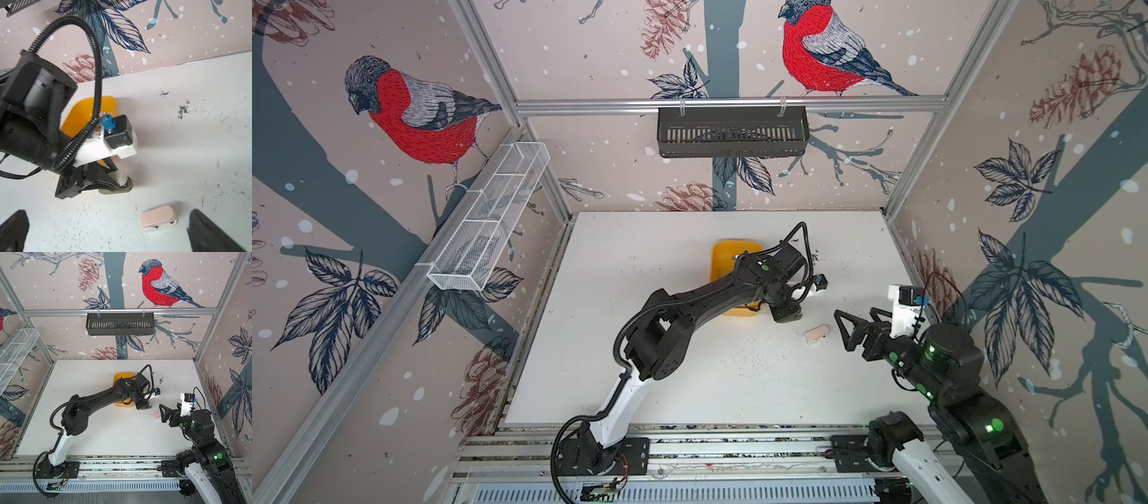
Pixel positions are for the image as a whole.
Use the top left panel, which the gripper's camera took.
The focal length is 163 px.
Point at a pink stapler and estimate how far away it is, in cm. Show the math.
Position in the image: (157, 217)
Opposite edges: (141, 223), (176, 214)
Span in pixels = sqrt((176 - 141)**2 + (223 - 214)**2) = 36 px
Physical span ~ 6.4 cm
Distance = focal length * physical span / span in pixels = 163 * 6.4 / 36 = 29.0 cm
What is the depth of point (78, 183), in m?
0.221
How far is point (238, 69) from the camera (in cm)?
47.4
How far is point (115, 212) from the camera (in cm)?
35.0
